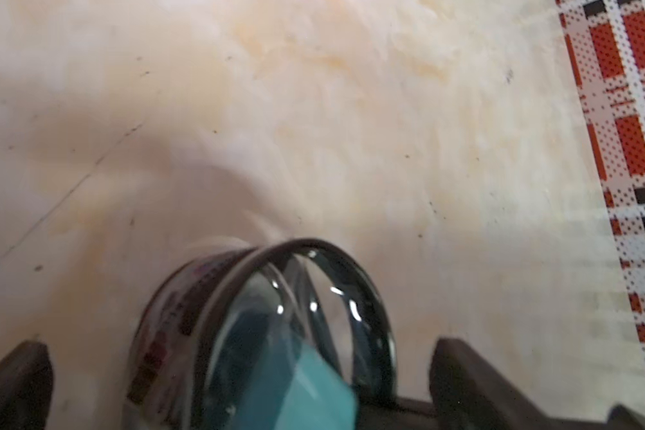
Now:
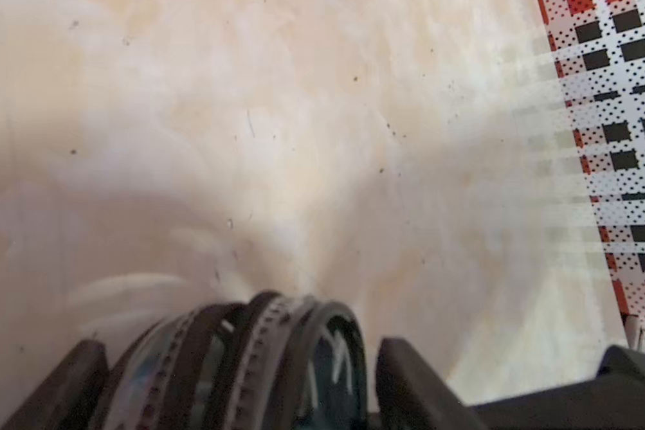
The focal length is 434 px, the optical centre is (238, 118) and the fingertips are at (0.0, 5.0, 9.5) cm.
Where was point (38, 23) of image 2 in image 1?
[211, 51]
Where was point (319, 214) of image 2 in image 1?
[365, 245]
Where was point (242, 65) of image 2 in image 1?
[324, 117]
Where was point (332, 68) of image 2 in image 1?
[389, 142]
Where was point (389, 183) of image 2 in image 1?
[425, 249]
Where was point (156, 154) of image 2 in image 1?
[260, 152]
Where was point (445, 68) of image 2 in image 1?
[490, 178]
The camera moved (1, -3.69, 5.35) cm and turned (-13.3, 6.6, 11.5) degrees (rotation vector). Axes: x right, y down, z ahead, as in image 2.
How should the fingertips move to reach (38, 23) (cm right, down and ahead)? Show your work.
In image 1: (211, 51)
Lens distortion: small
Corrected for the turn = (211, 51) rotated by (13.3, -6.6, -11.5) degrees = (132, -47)
Disparity in x = 132 - 38 = 94 px
Pixels from centre = 132 - 238 = -106 px
Depth = (focal length * move right - pixels from centre * move ahead) / disparity = (434 * 1 - (-106) * 5.35) / 94 = (434 - (-567.1)) / 94 = 1001.1 / 94 = 10.7 cm
Right of the camera = (x - centre x) * depth / focal length = (38 - 238) * 10.7 / 434 = -4.9 cm
Down from the camera = (y - centre y) * depth / focal length = (23 - 118) * 10.7 / 434 = -2.3 cm
Offset = (right, down, depth) - fingertips = (-4.9, -2.3, 10.7) - (0.0, 5.0, 9.5) = (-4.9, -7.3, 1.2) cm
Between the fingers? no
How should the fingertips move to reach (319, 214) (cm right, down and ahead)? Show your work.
In image 1: (365, 245)
Lens distortion: small
Corrected for the turn = (365, 245) rotated by (13.3, -6.6, -11.5) degrees = (321, 118)
Disparity in y = 118 - 214 = -96 px
Pixels from centre = 118 - 118 = 0 px
Depth = (focal length * move down - pixels from centre * move ahead) / disparity = (434 * (-3.69) - 0 * 5.35) / (-96) = (-1601.46 - 0) / (-96) = -1601.46 / (-96) = 16.7 cm
Right of the camera: about 3.1 cm
Down from the camera: about 3.4 cm
Offset = (right, down, depth) - fingertips = (3.1, 3.4, 16.7) - (0.0, 5.0, 9.5) = (3.1, -1.6, 7.2) cm
Between the fingers? no
